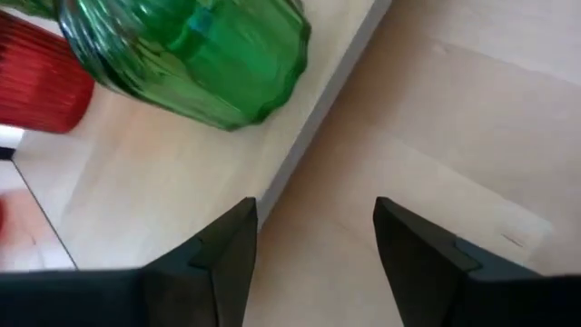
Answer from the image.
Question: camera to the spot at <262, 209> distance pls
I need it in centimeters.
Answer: ~13.6 cm

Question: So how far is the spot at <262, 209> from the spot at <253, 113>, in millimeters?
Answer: ~44 mm

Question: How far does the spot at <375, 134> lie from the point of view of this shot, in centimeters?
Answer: ~13.6 cm

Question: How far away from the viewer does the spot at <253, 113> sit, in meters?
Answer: ~0.122 m

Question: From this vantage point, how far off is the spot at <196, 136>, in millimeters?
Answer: ~148 mm

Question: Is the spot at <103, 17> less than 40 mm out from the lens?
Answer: No

